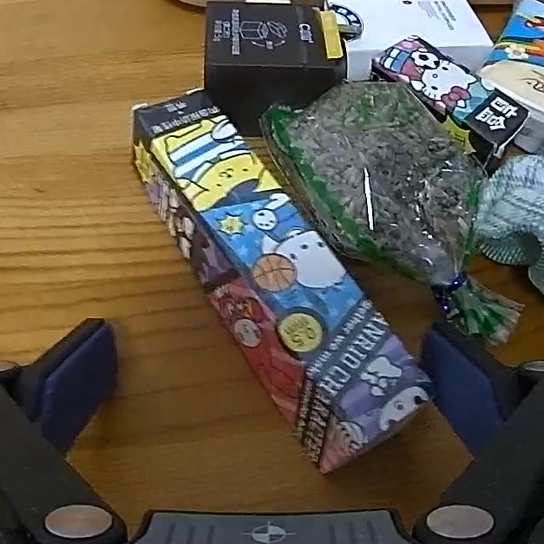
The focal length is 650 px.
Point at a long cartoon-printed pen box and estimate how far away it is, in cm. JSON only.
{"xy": [331, 363], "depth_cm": 14.3}
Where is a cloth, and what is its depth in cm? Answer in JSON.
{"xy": [529, 203], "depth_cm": 17.8}
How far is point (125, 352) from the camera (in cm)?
16.3
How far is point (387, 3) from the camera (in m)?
0.243
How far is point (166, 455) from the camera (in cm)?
14.7
